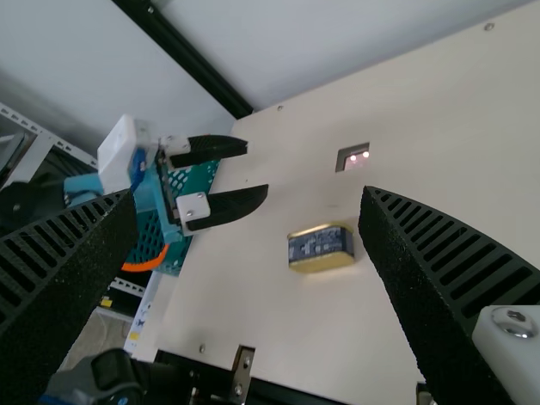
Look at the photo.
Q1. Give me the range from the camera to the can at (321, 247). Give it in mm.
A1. I'd say 478 millimetres.

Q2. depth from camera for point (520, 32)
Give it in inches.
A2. 19.8 inches from the camera.

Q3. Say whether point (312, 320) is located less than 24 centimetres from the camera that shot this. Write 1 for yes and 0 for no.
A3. 0

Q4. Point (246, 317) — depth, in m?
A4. Approximately 0.572 metres.

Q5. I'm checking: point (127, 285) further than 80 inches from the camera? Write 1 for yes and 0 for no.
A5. 0

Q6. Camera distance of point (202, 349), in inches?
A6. Approximately 23.6 inches.

